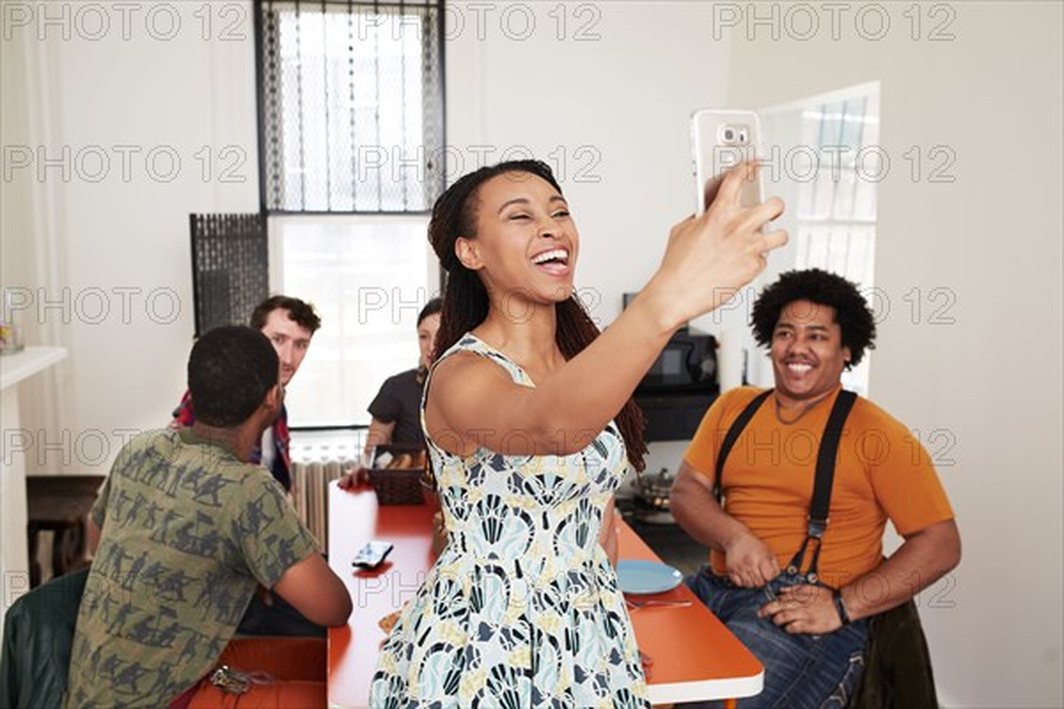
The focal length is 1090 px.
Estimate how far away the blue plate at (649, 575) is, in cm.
224.4
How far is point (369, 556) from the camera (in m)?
2.42
